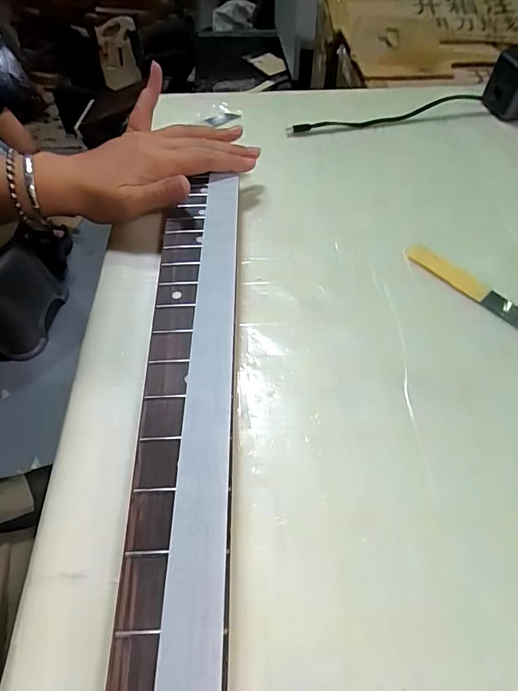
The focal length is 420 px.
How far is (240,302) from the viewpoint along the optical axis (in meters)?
0.295

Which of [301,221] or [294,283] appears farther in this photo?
[301,221]

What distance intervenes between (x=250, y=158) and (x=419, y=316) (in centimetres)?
18.7

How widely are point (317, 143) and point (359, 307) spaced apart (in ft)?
0.700

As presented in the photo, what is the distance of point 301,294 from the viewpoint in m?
0.304

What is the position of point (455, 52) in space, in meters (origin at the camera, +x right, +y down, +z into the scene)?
(0.272, -0.406, 0.586)

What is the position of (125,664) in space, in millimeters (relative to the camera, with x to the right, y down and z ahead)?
(-51, 122, 162)

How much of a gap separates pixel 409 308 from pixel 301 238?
0.338 ft

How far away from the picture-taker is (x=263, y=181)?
0.378 metres

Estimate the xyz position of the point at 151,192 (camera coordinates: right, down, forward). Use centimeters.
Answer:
(-7.9, -11.2, 30.8)

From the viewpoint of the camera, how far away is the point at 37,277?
3.875 ft

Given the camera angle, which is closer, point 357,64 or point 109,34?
point 357,64

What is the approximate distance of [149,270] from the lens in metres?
0.324

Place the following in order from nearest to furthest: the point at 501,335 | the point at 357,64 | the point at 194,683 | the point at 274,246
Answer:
the point at 194,683
the point at 501,335
the point at 274,246
the point at 357,64

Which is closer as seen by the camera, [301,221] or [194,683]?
[194,683]

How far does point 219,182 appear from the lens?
13.36 inches

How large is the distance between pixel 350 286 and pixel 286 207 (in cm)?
10.9

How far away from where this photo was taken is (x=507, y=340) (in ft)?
0.922

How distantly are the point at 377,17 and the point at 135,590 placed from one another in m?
0.775

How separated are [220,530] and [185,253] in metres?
0.185

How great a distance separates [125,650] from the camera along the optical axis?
16.5cm

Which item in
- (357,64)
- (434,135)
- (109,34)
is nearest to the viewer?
(434,135)

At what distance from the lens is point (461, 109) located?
433mm
